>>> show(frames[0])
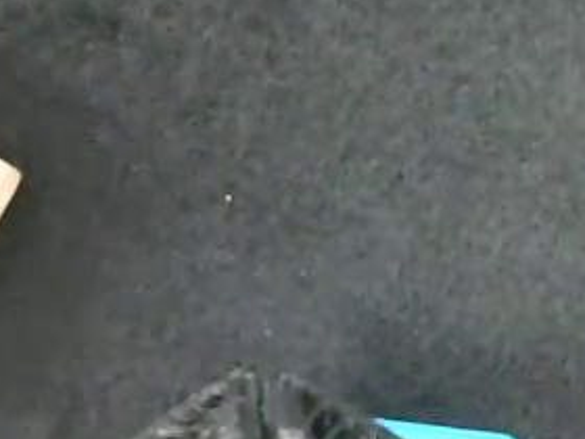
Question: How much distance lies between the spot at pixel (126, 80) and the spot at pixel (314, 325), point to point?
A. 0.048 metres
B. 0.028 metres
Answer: A

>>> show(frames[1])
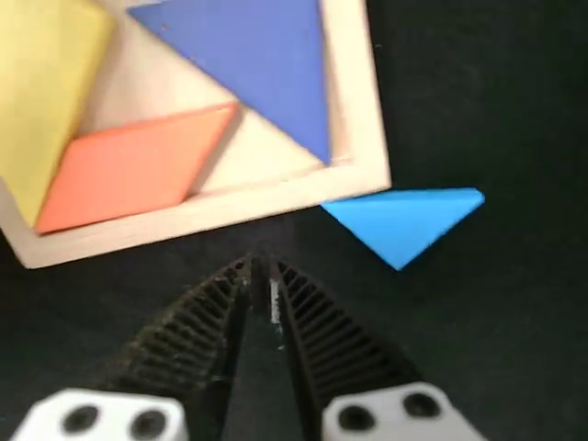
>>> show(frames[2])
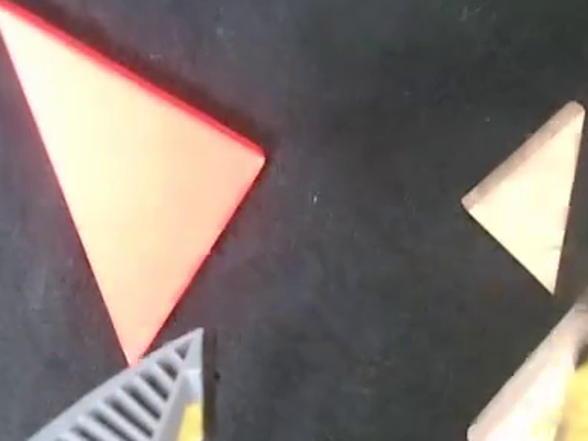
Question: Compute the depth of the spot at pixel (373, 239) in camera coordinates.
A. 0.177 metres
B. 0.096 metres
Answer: A

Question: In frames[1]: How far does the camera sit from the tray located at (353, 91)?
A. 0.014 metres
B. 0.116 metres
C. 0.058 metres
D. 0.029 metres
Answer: B

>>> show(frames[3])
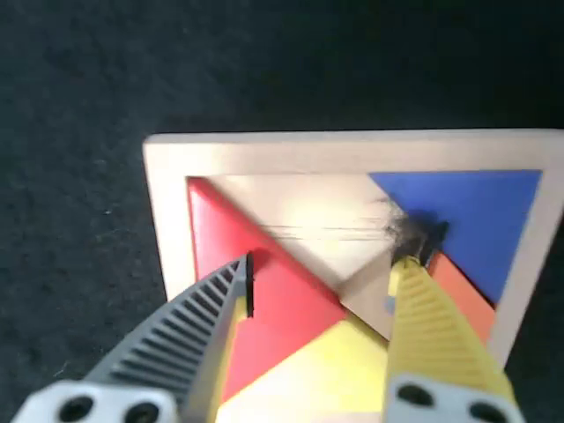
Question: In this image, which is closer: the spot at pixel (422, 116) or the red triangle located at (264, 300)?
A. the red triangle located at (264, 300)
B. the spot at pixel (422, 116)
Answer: B

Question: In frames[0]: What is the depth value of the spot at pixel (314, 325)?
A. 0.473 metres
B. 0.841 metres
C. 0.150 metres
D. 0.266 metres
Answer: C

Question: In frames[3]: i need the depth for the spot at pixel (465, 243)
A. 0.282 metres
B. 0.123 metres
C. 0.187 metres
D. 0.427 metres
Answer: B

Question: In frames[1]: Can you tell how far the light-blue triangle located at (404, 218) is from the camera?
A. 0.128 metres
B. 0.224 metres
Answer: A

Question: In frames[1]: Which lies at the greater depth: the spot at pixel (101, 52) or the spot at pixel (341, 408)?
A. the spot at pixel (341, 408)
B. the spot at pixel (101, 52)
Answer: B

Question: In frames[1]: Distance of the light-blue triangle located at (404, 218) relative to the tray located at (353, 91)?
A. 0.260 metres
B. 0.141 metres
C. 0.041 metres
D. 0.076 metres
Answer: C

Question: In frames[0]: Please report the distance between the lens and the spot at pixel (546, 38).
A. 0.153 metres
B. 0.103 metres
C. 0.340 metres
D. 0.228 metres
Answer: A

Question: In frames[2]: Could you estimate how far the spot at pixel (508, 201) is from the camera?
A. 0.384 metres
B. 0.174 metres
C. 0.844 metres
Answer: B

